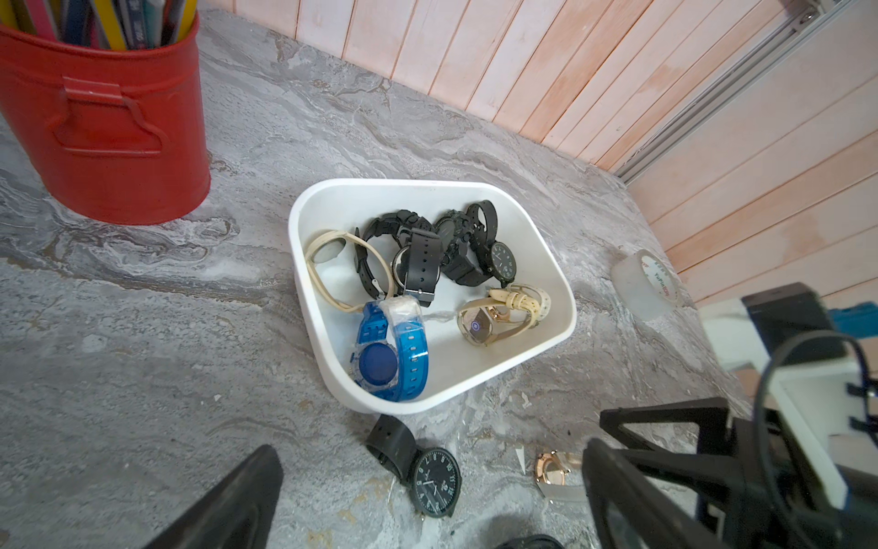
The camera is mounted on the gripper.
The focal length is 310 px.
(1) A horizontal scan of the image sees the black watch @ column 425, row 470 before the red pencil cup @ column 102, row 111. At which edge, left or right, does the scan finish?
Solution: left
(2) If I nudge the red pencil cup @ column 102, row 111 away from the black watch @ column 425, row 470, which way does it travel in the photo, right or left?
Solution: left
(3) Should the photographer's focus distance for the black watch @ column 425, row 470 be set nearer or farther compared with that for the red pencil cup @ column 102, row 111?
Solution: farther
